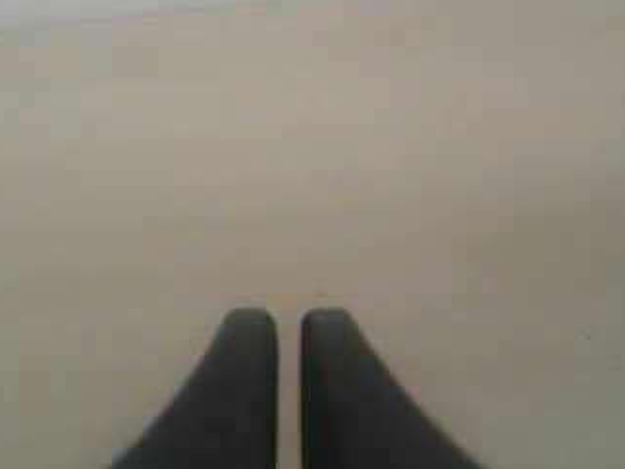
the spot at (89, 192) camera distance	19.2 inches
measured depth of the spot at (531, 280)	16.0 inches
the spot at (598, 120) depth value	19.8 inches
the spot at (151, 166) distance to camera	19.7 inches
straight-line distance the spot at (89, 192) to the spot at (151, 166)	1.4 inches
